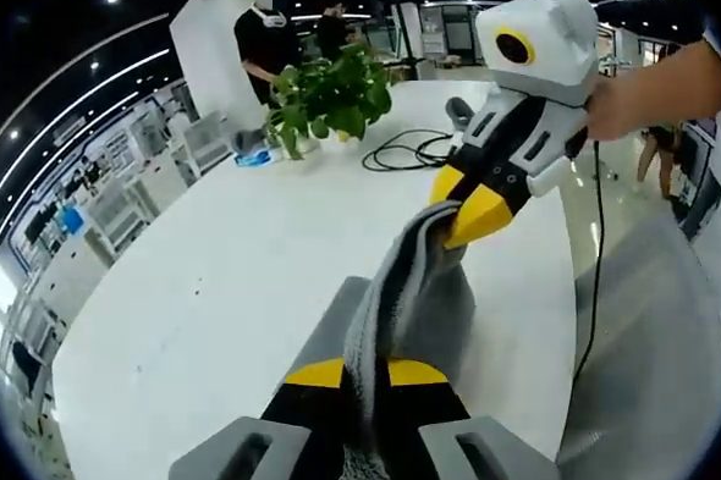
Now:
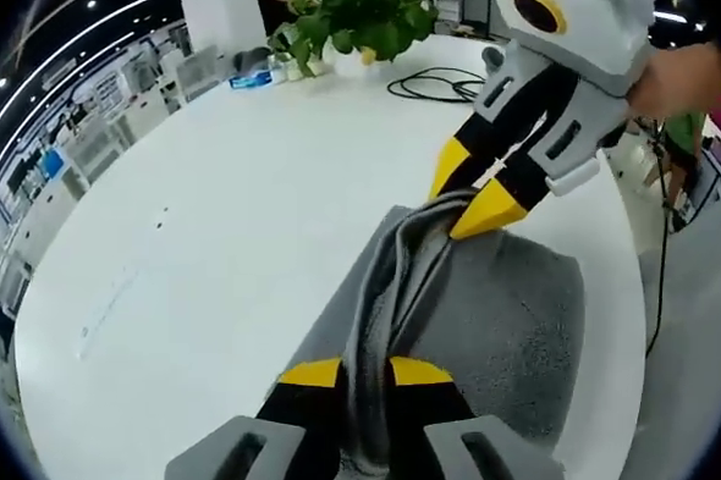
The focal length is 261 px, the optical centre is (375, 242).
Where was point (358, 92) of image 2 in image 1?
[339, 168]
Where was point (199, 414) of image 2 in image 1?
[233, 409]
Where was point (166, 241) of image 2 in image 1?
[204, 302]
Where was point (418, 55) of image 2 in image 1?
[395, 115]
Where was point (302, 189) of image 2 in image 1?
[296, 264]
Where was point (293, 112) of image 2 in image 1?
[289, 194]
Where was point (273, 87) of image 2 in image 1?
[271, 165]
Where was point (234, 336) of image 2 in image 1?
[256, 360]
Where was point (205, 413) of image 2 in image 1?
[237, 408]
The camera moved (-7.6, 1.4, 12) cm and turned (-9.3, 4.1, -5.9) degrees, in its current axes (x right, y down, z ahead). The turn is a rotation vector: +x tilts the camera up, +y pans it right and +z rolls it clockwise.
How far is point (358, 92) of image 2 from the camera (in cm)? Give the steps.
In image 1: (339, 168)
Lens distortion: too large to triangulate
Depth ≈ 47.2 cm
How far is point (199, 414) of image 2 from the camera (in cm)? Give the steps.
In image 1: (233, 409)
Lens distortion: too large to triangulate
Depth ≈ 13.5 cm
